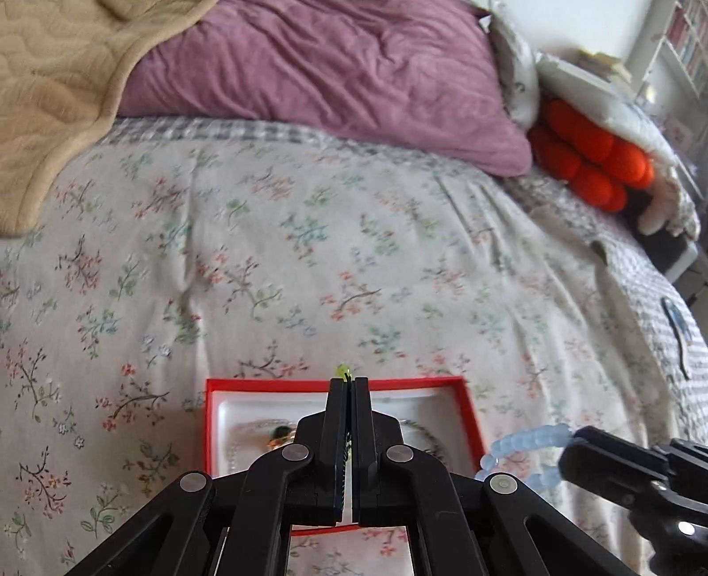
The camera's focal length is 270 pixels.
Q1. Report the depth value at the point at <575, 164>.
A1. about 63.7 centimeters

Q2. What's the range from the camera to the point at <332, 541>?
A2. about 17.9 centimeters

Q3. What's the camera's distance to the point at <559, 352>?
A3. about 34.5 centimeters

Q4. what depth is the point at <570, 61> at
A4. about 77.4 centimeters

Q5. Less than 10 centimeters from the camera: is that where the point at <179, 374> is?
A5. nope

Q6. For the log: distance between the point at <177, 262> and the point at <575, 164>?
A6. about 87.0 centimeters

